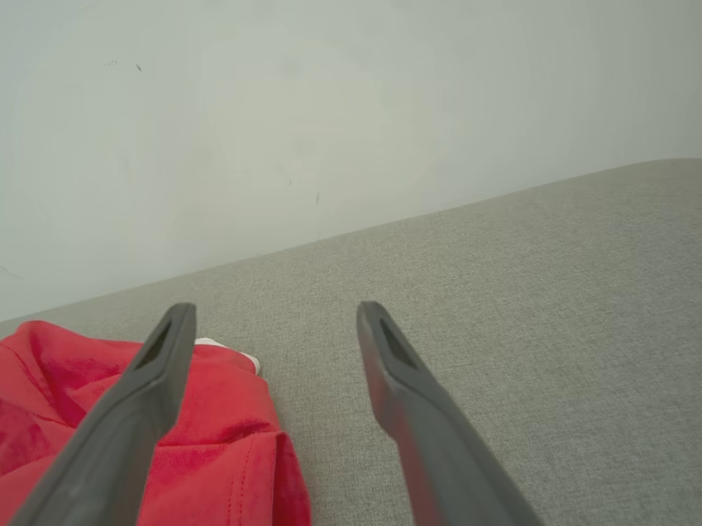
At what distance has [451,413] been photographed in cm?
7.6

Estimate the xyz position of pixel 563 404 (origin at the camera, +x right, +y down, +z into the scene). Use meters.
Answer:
(0.105, 0.071, 0.216)

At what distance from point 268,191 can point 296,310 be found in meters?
0.31

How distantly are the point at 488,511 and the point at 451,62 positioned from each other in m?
0.56

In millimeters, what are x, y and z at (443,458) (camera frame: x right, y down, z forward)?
(15, 32, 68)

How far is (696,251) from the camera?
0.985 feet

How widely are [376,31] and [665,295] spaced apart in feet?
1.36

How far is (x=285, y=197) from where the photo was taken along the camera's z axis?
1.939 ft

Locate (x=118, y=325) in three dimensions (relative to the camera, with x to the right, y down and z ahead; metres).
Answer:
(-0.230, 0.063, 0.369)

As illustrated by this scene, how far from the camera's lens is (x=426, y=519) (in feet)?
0.22

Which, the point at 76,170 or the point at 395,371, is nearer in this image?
the point at 395,371

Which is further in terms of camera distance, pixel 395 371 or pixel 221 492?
pixel 221 492

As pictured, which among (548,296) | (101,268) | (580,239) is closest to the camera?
(548,296)

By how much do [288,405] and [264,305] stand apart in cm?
12.0

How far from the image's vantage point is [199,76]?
507 mm

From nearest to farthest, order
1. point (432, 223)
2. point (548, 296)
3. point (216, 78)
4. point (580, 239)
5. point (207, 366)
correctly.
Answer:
point (207, 366) → point (548, 296) → point (580, 239) → point (432, 223) → point (216, 78)

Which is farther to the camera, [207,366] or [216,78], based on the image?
[216,78]

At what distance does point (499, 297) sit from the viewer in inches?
11.44

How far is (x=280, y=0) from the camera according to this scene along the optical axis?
0.48 m

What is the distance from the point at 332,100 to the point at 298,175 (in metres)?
0.11

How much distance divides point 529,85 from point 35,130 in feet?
2.23

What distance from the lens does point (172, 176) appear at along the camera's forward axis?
56.4 cm

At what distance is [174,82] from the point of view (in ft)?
1.66
